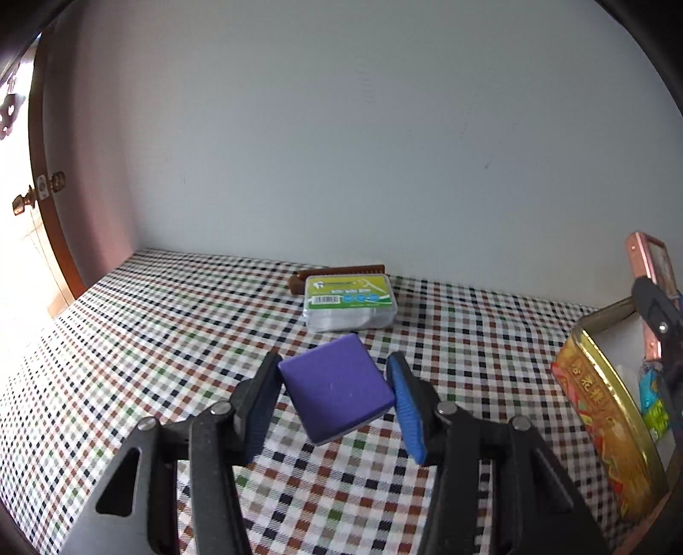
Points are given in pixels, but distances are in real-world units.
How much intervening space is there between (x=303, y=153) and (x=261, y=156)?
2.18 inches

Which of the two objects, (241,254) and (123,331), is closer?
(123,331)

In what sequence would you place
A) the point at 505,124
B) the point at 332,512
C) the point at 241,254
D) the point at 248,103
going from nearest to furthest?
the point at 332,512, the point at 505,124, the point at 248,103, the point at 241,254

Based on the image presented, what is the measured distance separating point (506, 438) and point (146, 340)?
12.64 inches

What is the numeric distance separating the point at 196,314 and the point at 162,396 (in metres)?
0.114

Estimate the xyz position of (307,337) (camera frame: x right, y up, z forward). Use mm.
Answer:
(-28, -44, 252)

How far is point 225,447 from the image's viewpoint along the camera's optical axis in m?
0.063

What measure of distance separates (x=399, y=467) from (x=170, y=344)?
245 mm

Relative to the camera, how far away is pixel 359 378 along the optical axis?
0.103 metres

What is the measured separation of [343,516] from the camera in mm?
124

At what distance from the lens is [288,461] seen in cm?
15.9

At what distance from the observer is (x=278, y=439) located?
0.173 meters

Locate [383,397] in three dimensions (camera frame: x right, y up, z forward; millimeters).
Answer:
(19, -42, 97)

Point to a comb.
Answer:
[341,270]

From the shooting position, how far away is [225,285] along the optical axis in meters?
0.320

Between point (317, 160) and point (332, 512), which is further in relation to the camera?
point (317, 160)

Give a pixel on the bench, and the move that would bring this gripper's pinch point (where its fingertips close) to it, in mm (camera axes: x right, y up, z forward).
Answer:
(128,342), offset (-242, -23, 98)

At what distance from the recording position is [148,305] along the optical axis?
28.2cm

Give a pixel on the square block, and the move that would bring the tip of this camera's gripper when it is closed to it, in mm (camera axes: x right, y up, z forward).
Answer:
(337, 389), offset (1, -4, -30)

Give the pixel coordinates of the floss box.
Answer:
[350, 303]

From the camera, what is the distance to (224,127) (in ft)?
0.849
